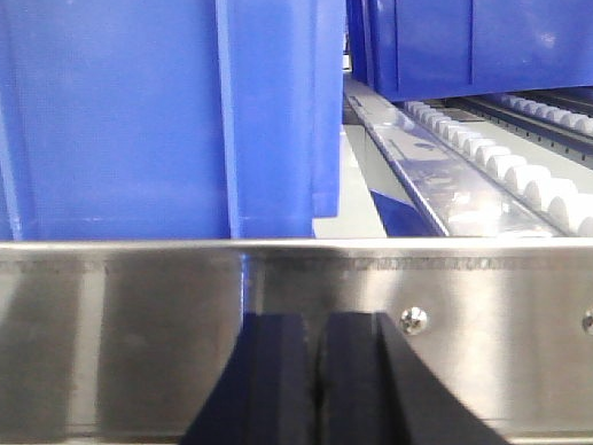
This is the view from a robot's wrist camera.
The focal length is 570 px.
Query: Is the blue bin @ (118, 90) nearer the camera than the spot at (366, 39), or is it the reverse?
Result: blue bin @ (118, 90)
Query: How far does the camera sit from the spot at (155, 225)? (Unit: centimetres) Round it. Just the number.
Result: 21
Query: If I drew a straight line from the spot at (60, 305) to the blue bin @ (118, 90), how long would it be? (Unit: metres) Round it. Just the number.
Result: 0.08
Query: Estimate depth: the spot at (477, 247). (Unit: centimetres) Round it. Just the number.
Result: 19
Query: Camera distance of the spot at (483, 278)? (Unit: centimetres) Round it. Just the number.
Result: 19
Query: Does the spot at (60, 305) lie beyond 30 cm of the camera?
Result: No
